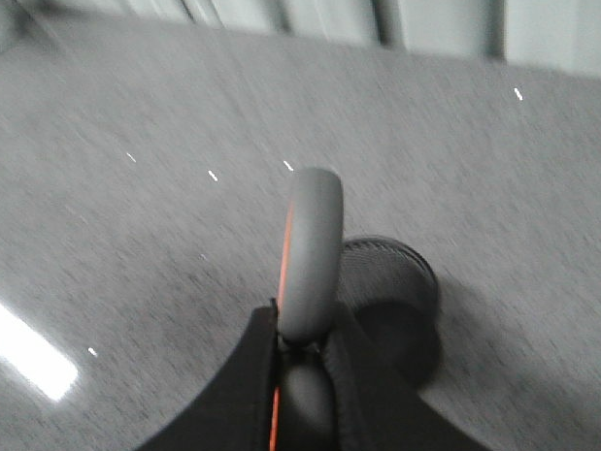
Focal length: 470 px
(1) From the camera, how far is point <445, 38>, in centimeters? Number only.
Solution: 53.7
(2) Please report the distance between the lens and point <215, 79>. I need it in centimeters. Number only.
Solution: 65.1
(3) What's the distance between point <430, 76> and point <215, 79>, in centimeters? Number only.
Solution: 29.1
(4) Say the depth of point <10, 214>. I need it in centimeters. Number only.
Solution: 60.5
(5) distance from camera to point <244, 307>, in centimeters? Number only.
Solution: 43.0
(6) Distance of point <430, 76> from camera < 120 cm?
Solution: Yes.
